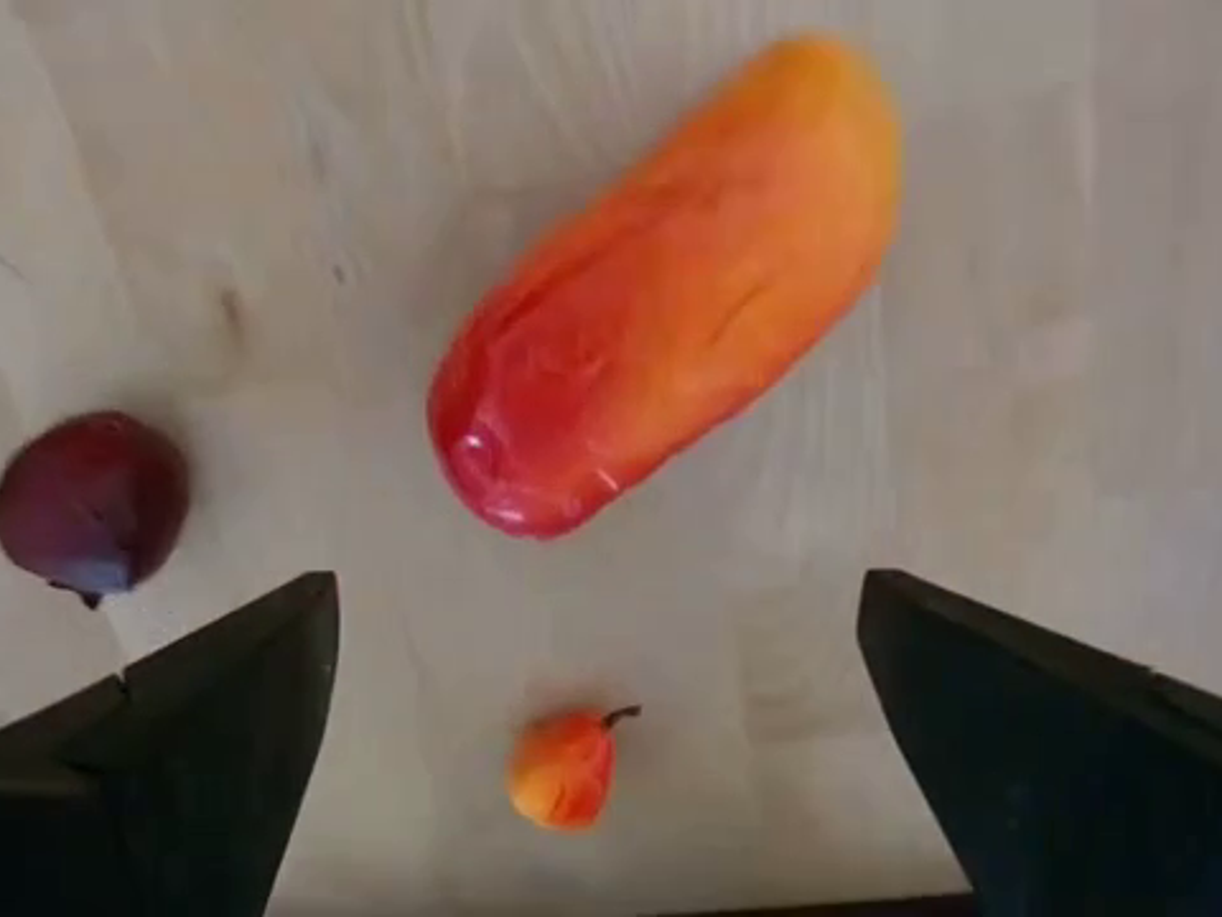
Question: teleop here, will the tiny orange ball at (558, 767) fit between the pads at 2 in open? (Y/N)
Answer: Y

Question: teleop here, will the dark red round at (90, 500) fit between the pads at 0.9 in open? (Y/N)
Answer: N

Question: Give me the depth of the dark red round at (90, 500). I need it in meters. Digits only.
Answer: 0.204

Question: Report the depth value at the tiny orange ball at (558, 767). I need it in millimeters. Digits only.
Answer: 241

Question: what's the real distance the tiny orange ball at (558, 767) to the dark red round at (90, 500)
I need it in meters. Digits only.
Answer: 0.148

